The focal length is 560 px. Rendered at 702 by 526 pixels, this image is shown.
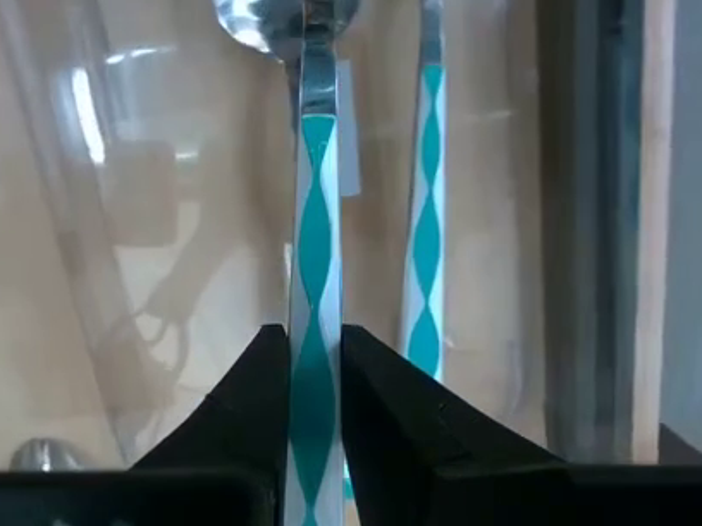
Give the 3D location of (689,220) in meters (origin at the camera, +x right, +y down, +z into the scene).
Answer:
(0.111, -0.014, 0.203)

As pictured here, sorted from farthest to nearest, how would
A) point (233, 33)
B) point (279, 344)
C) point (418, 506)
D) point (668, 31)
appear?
point (668, 31), point (233, 33), point (279, 344), point (418, 506)

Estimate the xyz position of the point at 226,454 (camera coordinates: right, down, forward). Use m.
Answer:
(-0.013, 0.020, 0.058)

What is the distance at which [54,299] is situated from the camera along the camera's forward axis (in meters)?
0.17

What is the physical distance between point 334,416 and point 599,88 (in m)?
0.13

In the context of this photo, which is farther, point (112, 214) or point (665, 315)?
point (665, 315)

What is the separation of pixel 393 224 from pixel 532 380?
7.8 cm

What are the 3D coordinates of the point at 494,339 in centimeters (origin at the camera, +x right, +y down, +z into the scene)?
(4.8, 2.6, 20.0)

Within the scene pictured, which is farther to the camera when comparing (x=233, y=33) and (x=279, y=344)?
(x=233, y=33)

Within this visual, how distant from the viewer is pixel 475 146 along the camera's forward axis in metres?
0.18

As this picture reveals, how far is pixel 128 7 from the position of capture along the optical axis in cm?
15.6

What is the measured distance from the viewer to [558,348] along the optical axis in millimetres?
200

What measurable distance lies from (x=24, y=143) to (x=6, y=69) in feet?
0.07

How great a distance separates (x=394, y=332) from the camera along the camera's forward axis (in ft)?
0.61

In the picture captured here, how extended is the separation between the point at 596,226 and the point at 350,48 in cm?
9.3

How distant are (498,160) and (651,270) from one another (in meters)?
0.06

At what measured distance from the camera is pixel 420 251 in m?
0.18

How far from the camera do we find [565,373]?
0.20 m

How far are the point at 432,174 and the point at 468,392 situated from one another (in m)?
0.08

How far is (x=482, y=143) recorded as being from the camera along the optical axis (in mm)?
182

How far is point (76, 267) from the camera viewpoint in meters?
0.17

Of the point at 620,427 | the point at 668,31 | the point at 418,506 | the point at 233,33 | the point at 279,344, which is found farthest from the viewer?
the point at 620,427

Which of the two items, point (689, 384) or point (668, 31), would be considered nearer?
point (668, 31)
